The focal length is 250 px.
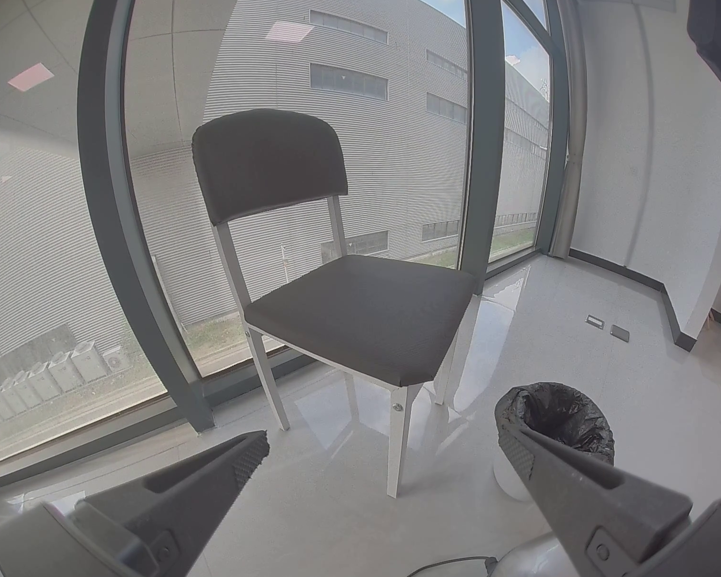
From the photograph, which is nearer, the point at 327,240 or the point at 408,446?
the point at 408,446

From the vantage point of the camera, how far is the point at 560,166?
5.865 ft

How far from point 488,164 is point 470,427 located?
1207mm

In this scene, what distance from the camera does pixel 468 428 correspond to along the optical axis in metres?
0.62

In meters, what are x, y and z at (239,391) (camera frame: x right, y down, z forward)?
(-0.421, 0.346, 0.754)

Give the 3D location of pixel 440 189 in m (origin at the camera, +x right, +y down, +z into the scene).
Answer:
(0.390, -0.498, 1.151)

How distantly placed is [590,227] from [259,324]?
298.3 centimetres

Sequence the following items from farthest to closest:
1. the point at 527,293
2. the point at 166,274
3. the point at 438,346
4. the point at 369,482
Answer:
1. the point at 527,293
2. the point at 166,274
3. the point at 369,482
4. the point at 438,346

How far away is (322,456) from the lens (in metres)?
0.57

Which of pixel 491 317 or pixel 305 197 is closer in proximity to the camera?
pixel 305 197

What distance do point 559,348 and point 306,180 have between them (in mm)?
1199

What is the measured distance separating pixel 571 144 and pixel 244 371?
300.8 centimetres

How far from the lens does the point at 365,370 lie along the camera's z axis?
32.1cm

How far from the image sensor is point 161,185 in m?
0.53

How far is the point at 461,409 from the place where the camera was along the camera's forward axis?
684 mm

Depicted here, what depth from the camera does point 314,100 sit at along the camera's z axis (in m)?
0.68

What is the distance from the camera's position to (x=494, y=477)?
1.543 feet

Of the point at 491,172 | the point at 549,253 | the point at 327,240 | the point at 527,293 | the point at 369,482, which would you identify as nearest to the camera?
the point at 369,482

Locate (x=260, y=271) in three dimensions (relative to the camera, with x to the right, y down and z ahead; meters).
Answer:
(-0.324, -0.058, 0.770)

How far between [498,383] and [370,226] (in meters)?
0.78

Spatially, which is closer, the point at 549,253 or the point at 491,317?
the point at 491,317

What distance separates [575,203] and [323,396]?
2.69 m

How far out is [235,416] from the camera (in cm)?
68.4
